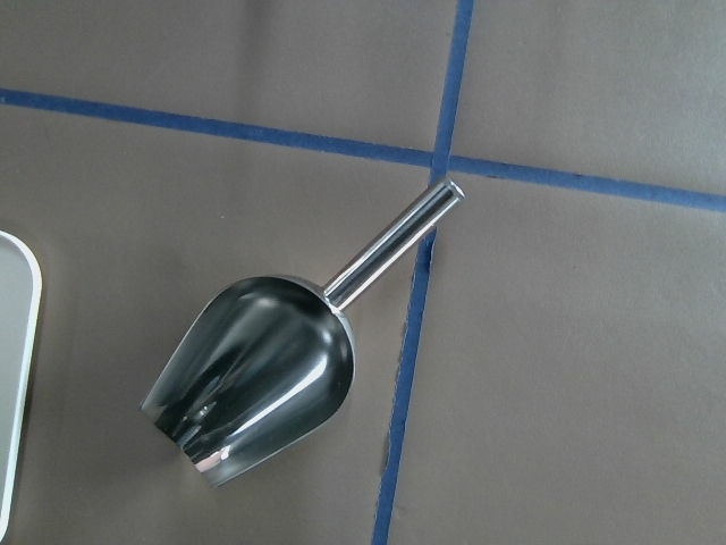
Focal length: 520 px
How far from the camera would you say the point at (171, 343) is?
341 millimeters
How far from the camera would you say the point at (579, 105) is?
334 millimeters
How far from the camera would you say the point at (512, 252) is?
336 millimeters
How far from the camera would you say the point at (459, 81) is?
335 millimeters
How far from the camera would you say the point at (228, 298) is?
303 millimeters
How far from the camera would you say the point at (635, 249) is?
334 millimeters
